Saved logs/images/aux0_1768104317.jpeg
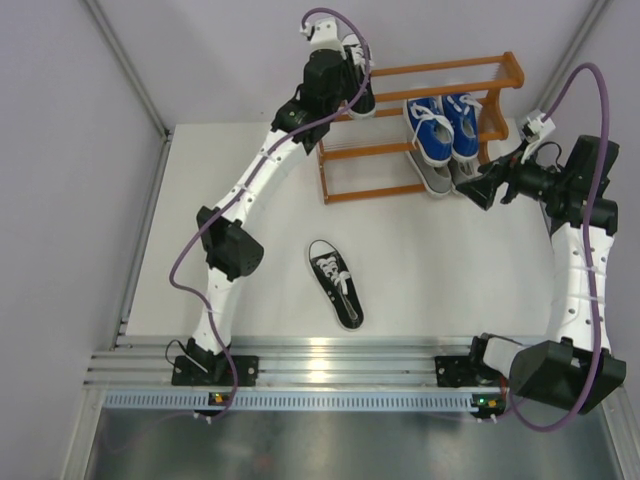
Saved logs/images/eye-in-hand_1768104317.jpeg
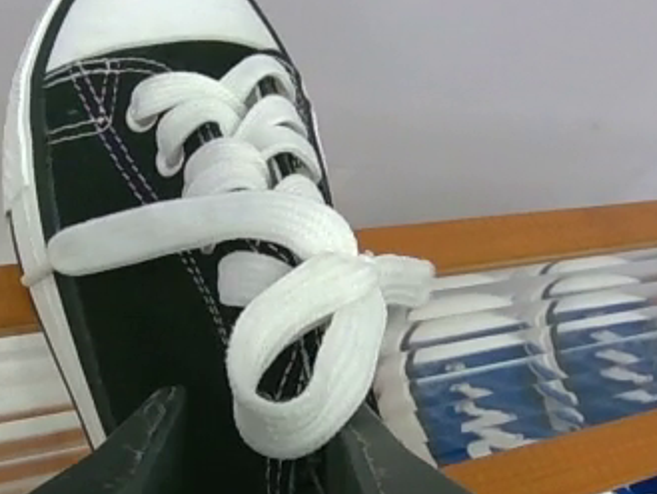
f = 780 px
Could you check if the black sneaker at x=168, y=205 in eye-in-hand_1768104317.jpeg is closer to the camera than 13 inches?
yes
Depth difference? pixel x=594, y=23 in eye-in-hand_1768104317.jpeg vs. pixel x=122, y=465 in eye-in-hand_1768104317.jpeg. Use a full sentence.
The extra depth of pixel x=594, y=23 in eye-in-hand_1768104317.jpeg over pixel x=122, y=465 in eye-in-hand_1768104317.jpeg is 12.1 inches.
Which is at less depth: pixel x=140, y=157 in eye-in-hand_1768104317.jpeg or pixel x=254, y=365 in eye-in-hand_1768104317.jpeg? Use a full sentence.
Looking at pixel x=140, y=157 in eye-in-hand_1768104317.jpeg and pixel x=254, y=365 in eye-in-hand_1768104317.jpeg, what sits nearer the lens is pixel x=254, y=365 in eye-in-hand_1768104317.jpeg.
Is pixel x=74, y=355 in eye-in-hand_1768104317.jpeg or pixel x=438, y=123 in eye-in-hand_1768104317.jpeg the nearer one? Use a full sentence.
Of pixel x=74, y=355 in eye-in-hand_1768104317.jpeg and pixel x=438, y=123 in eye-in-hand_1768104317.jpeg, the one in front from the camera's view is pixel x=74, y=355 in eye-in-hand_1768104317.jpeg.
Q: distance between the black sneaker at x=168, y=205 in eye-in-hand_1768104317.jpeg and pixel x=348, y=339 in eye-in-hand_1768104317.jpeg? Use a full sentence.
Pixel x=348, y=339 in eye-in-hand_1768104317.jpeg lies at a distance from the black sneaker at x=168, y=205 in eye-in-hand_1768104317.jpeg of about 2.0 inches.
